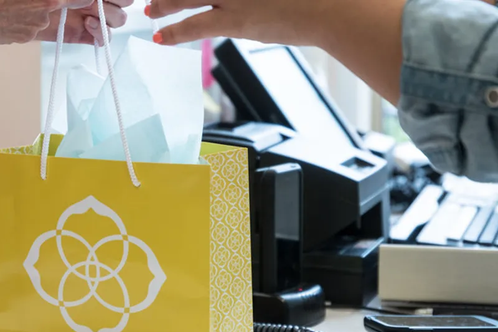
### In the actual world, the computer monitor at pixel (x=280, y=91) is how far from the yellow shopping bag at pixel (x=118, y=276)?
57.6 cm

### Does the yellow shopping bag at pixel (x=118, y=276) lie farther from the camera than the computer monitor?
no

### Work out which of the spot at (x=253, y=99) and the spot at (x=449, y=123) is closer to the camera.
the spot at (x=449, y=123)

